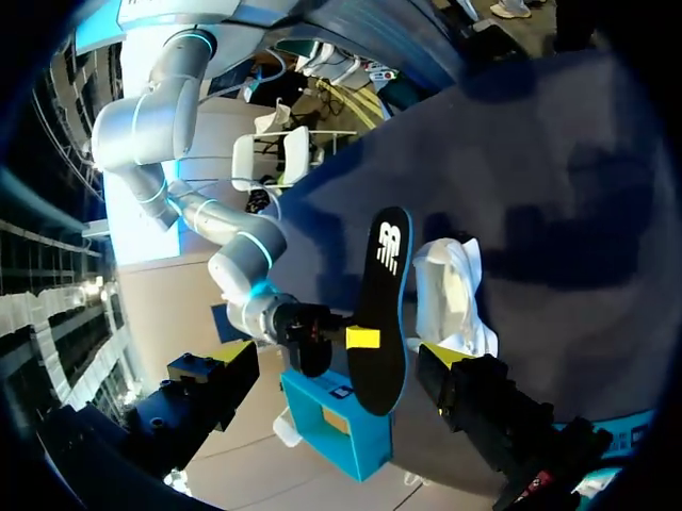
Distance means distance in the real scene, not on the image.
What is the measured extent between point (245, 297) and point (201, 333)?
6.875 feet

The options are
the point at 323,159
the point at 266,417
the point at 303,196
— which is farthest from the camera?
the point at 266,417

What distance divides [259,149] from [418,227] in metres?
2.05

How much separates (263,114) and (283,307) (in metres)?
2.53

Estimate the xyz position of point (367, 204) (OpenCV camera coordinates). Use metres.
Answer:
(0.065, -0.128, 0.503)

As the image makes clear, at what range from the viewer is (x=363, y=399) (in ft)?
0.85

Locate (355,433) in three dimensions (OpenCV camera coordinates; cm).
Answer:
(3.9, 41.3, 42.1)

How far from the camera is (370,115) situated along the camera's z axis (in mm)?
1360

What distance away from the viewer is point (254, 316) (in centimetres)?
37.6

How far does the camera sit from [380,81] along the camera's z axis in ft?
2.76

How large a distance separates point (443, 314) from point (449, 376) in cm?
27.4

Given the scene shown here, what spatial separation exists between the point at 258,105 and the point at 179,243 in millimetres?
1711

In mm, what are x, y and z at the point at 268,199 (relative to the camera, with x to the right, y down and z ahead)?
(-538, -465, 1612)

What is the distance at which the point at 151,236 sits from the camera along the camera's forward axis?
133.9 cm

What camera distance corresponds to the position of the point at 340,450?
0.57m

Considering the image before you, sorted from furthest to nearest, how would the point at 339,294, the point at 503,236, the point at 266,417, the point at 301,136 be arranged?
1. the point at 266,417
2. the point at 301,136
3. the point at 339,294
4. the point at 503,236

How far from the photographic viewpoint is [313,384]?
604 mm

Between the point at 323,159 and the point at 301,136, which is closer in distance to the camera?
the point at 301,136

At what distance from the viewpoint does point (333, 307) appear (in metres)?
0.65

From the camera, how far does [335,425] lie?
718 mm

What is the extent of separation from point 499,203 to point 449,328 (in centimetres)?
21.0

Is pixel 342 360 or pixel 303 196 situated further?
pixel 303 196

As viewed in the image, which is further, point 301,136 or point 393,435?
point 301,136
